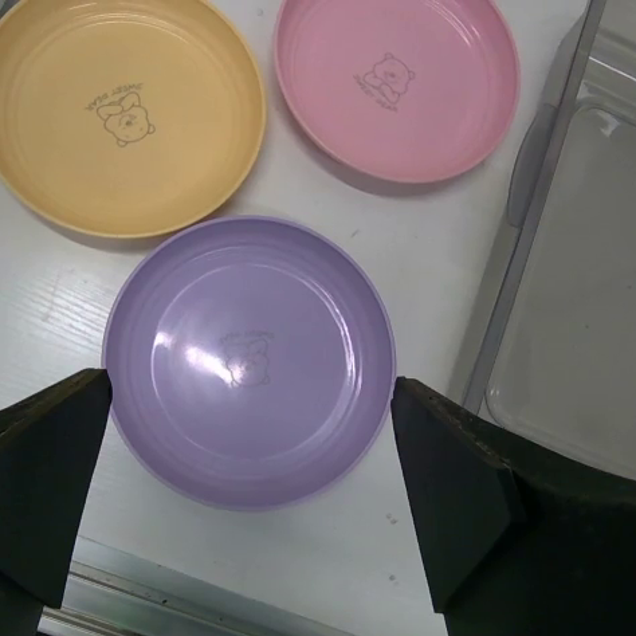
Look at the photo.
Question: Is less or more of the orange-yellow plate at x=121, y=108 found on the photo's right half than on its left half?
Answer: Less

Question: Which way must the camera pan, right or left, for the orange-yellow plate at x=121, y=108 to leave the frame without ever passing the middle?
Answer: Right

